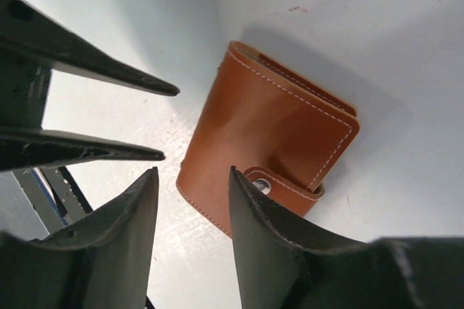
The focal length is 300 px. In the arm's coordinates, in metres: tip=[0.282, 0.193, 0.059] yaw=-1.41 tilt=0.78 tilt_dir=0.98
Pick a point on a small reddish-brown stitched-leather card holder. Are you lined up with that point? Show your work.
Small reddish-brown stitched-leather card holder: pixel (277, 129)
Where the gripper would land, going straight down: (222, 154)
Gap right in the picture ≈ 0.030 m
Gap up in the picture ≈ 0.022 m
Picture right, in the arm's axes = (cos(yaw), sin(yaw)) = (cos(-1.41), sin(-1.41)) = (0.160, -0.987)
Picture up, in the arm's axes = (-sin(yaw), cos(yaw)) = (0.987, 0.160)
Move = gap right * picture right + gap up * picture up = 0.030 * (0.160, -0.987) + 0.022 * (0.987, 0.160) = (0.027, -0.026) m
New position = tip + move = (0.282, 0.193) + (0.027, -0.026) = (0.309, 0.167) m
Distance to move = sqrt(0.027^2 + (-0.026)^2) = 0.037 m
Lined up (within 0.02 m)? 0.037 >= 0.02, so no
